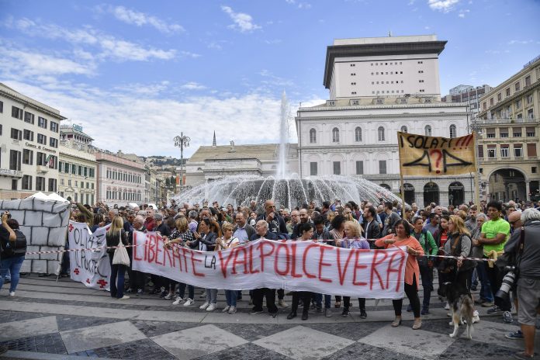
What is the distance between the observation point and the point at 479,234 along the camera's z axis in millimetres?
6660

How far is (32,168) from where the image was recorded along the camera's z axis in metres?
47.1

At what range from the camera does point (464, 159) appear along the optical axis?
29.9 feet

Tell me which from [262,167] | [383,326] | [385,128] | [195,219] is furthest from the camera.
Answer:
[262,167]

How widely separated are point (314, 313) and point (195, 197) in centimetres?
2925

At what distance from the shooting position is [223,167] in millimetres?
57406

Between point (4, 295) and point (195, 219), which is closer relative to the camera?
point (4, 295)

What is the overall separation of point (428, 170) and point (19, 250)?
32.7 ft

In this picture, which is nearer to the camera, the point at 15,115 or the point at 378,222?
the point at 378,222

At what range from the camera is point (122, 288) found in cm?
729

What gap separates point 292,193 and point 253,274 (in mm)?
18020

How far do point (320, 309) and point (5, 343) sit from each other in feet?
16.0

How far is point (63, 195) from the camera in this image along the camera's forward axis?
184ft

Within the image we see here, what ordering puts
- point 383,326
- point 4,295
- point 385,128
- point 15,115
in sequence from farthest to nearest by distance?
point 385,128 → point 15,115 → point 4,295 → point 383,326

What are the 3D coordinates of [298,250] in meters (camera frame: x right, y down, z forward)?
(0.50, 1.25, 6.13)

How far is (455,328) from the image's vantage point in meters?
5.01

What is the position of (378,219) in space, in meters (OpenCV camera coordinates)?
(2.95, 1.09, 9.48)

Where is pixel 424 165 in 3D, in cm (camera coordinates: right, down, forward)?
(419, -39, 941)

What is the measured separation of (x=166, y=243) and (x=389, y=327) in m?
4.43

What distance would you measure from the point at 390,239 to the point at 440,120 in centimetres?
5877

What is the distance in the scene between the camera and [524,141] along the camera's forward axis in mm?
56688

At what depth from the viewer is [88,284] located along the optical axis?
8.28 m

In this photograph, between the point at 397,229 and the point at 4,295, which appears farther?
the point at 4,295
